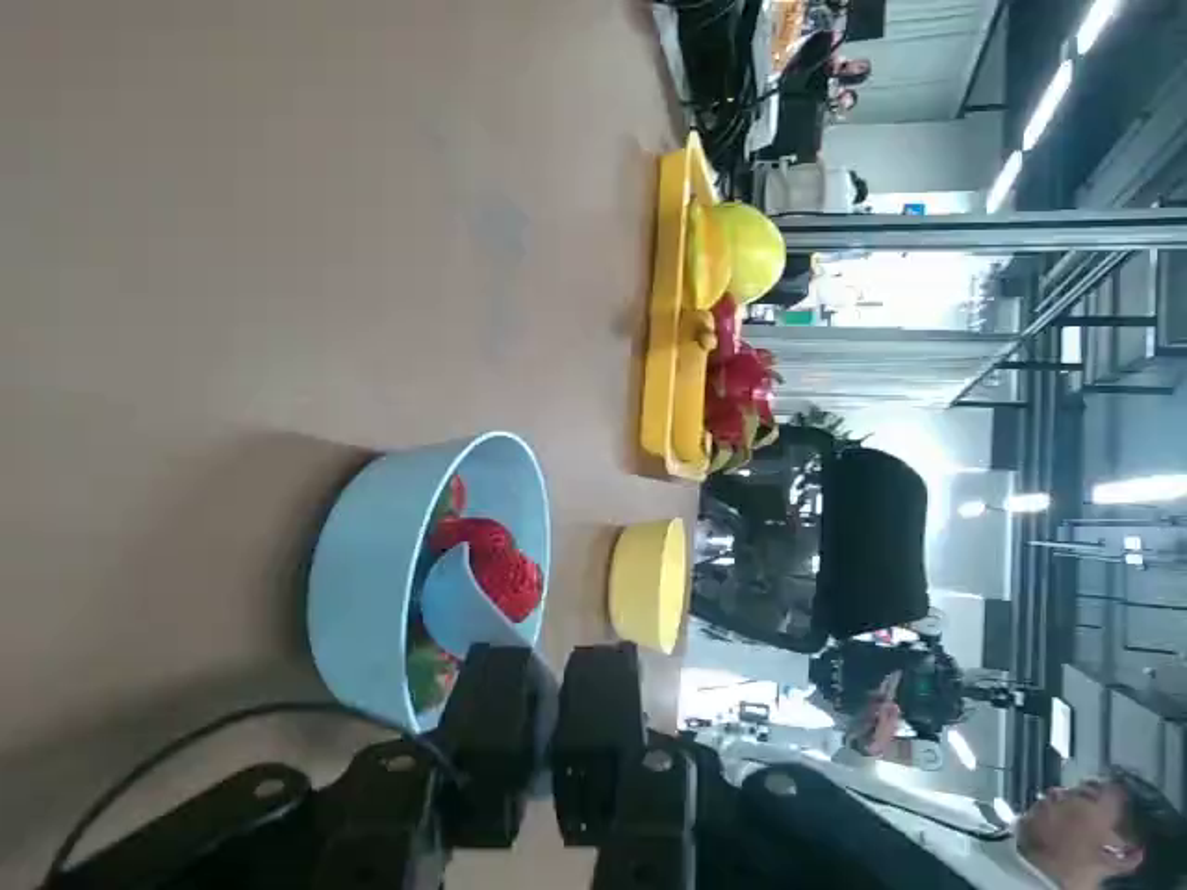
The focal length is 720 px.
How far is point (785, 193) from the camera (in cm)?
547.0
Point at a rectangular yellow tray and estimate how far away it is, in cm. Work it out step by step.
Pixel: (674, 366)
Edge pixels: (673, 475), (685, 147)
Apparent size = √((685 − 673)² + (475 − 147)²) = 328 px
Actual size ≈ 31.0 cm
Depth = focal length × actual size ÷ apparent size = 720 × 31.0 ÷ 328 = 68.0 cm
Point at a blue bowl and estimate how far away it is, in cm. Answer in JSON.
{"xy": [377, 523], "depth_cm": 22.5}
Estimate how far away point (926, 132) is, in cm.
573.9
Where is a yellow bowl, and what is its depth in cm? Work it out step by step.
Pixel: (650, 566)
Edge pixels: (641, 643), (654, 521)
Apparent size = √((654 − 641)² + (643 − 521)²) = 123 px
Actual size ≈ 10.0 cm
Depth = focal length × actual size ÷ apparent size = 720 × 10.0 ÷ 123 = 58.5 cm
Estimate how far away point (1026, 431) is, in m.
6.268
